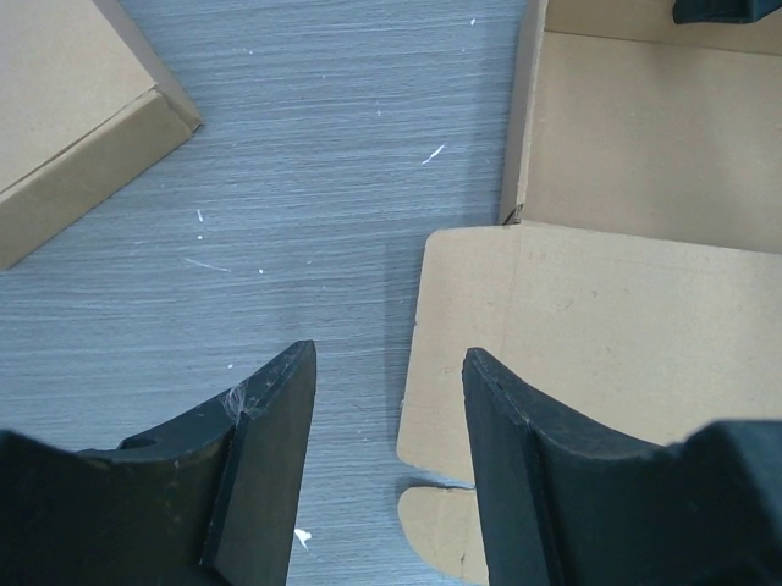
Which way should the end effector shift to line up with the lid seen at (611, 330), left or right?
Right.
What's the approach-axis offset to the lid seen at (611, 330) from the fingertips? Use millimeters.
95 millimeters.
